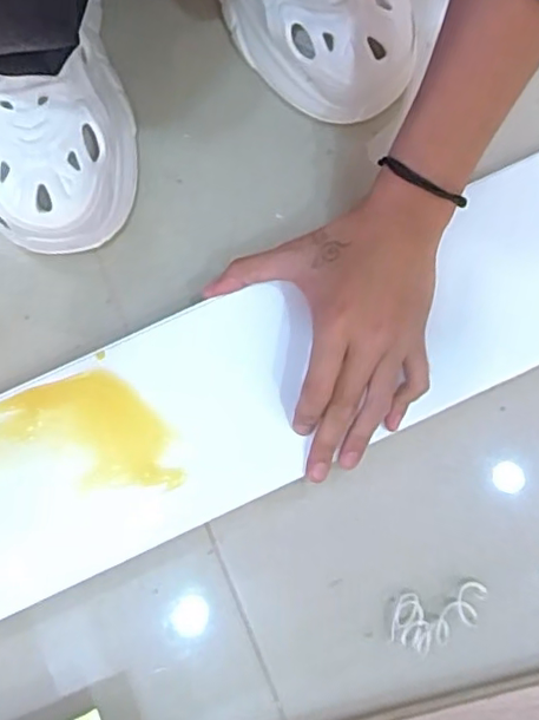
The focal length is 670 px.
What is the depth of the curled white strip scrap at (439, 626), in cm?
40.5
